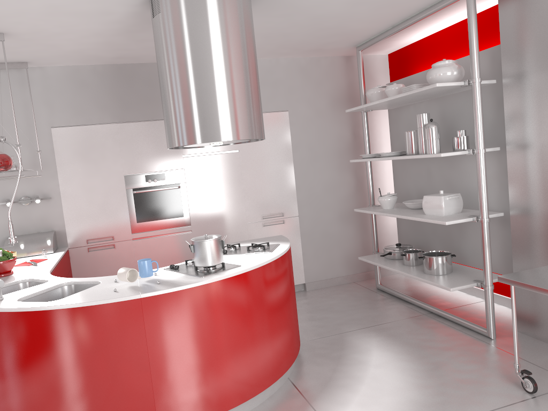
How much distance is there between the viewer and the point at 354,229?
5543 mm

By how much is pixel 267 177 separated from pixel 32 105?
2.37m

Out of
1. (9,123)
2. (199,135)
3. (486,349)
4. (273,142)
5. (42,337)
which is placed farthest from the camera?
(273,142)

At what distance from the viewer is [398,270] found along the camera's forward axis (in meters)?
4.27

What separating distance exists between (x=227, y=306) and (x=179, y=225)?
2.32 meters

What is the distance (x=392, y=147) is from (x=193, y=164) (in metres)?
2.14

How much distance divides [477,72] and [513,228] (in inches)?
47.0

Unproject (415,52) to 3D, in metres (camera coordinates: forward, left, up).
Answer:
(5.05, -1.51, 1.62)

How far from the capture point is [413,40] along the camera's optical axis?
4.98 m

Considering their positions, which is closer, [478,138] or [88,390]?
[88,390]

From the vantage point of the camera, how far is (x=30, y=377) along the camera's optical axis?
2.51m

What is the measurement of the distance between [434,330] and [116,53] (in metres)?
3.64

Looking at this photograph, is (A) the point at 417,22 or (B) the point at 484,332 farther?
(A) the point at 417,22

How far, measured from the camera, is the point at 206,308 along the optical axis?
2.66m

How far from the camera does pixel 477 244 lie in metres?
4.09

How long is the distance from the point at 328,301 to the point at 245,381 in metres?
2.23

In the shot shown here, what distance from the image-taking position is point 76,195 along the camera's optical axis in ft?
15.1

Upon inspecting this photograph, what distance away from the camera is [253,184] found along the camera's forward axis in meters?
5.14

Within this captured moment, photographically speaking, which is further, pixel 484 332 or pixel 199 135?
pixel 484 332

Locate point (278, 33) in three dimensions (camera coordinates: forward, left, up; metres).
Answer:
(4.15, -0.04, 1.50)

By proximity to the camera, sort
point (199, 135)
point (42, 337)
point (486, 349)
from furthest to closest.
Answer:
1. point (486, 349)
2. point (199, 135)
3. point (42, 337)

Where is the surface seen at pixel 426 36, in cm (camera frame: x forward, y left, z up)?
(484, -156, 172)

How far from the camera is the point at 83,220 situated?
4632 millimetres
